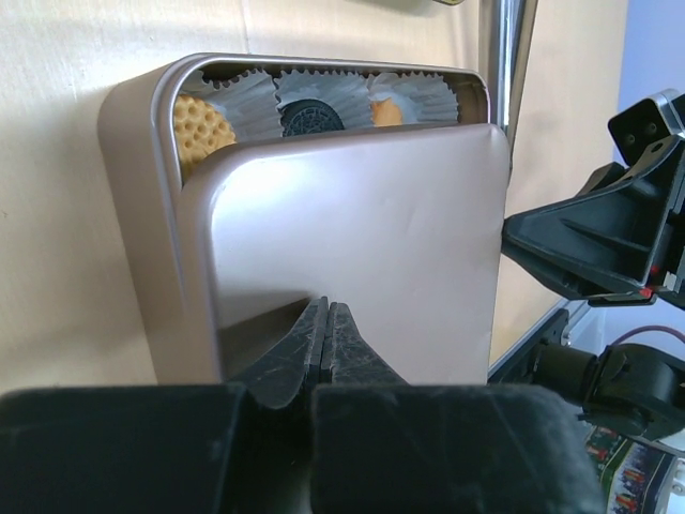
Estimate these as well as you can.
How far apart are the point at (512, 278) and the point at (574, 162) in real space, point to point?

Straight line: 7.3 inches.

Does the camera see the point at (155, 457) at a greater distance than the point at (21, 318)? True or false?

false

depth from camera for the point at (656, 310)

Depth: 26.3 inches.

How far is the point at (394, 337) from me, looking through this camera?

It's 7.6 inches away.

